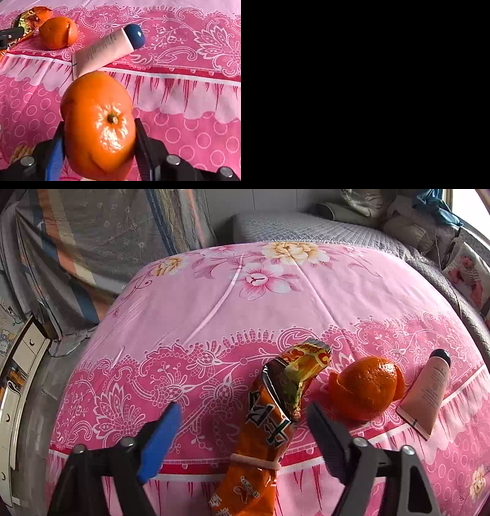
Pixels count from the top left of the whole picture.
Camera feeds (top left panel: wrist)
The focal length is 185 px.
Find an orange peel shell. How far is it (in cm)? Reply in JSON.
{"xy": [99, 125], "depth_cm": 9.3}
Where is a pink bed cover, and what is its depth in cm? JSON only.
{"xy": [204, 44], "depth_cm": 19.9}
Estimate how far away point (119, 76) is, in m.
0.212
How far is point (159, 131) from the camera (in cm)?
16.0
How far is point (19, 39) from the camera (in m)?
0.299
